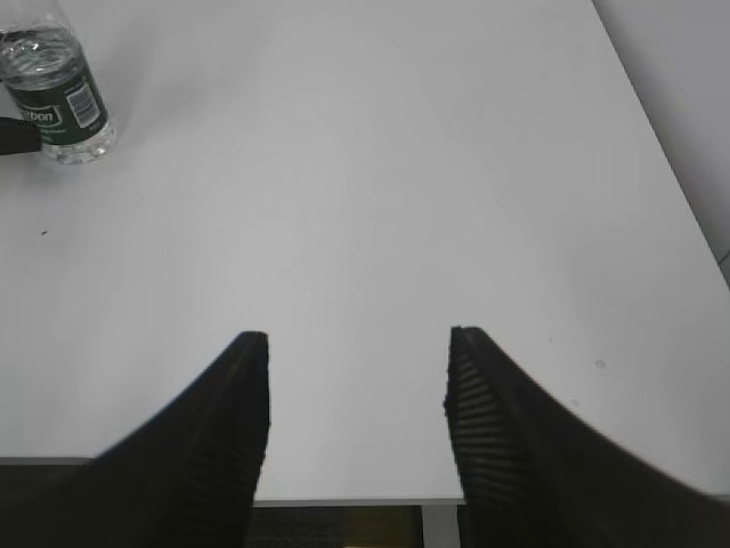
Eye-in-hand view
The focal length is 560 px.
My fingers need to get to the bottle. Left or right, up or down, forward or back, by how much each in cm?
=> 22.7 centimetres left, 0.2 centimetres up and 34.9 centimetres forward in the gripper frame.
